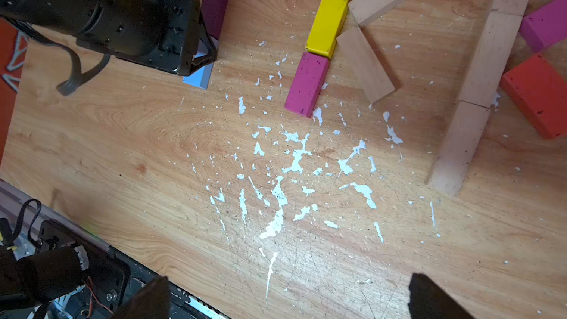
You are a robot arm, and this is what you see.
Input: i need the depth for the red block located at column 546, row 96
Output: 20.0 cm
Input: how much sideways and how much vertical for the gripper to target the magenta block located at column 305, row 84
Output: 1.4 cm to the right, then 2.3 cm up
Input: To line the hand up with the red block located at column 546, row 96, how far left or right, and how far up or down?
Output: 20.3 cm to the right, then 3.2 cm up
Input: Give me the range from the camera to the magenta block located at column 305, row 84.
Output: 26.9 cm
